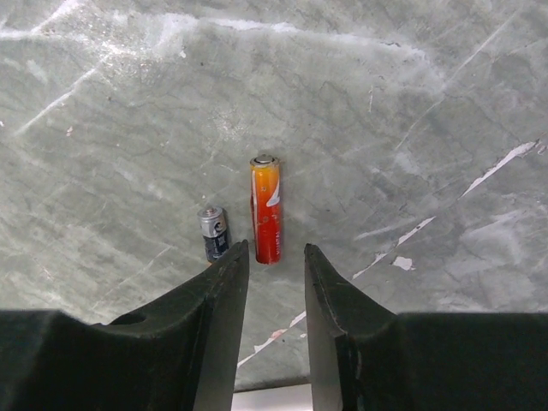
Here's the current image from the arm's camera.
- I'm curious how wide the reddish-orange battery is. Answer in a sentence.
- The estimated width of the reddish-orange battery is 1.0 centimetres.
